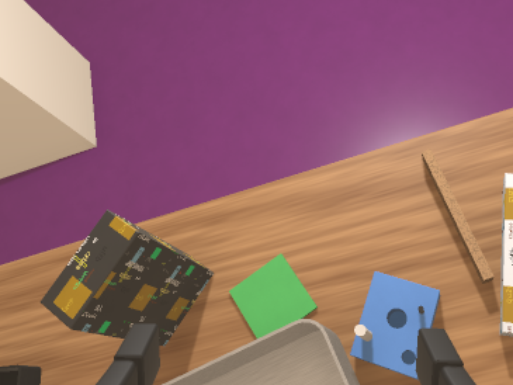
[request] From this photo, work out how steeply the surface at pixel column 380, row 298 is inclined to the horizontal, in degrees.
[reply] 0°.
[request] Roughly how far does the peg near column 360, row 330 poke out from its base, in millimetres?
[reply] 51 millimeters.
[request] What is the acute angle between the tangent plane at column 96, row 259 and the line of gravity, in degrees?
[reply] 90°.
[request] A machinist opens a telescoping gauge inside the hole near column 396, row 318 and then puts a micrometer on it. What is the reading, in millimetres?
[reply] 18 millimeters.
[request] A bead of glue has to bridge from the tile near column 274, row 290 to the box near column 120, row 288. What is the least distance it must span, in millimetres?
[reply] 28 millimeters.
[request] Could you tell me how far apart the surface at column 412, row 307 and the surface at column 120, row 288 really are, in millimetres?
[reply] 264 millimeters.
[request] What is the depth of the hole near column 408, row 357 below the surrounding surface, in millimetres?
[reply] 12 millimeters.
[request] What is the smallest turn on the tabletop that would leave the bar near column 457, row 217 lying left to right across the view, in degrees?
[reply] 73°.
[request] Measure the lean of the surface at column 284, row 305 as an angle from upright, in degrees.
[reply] 90°.
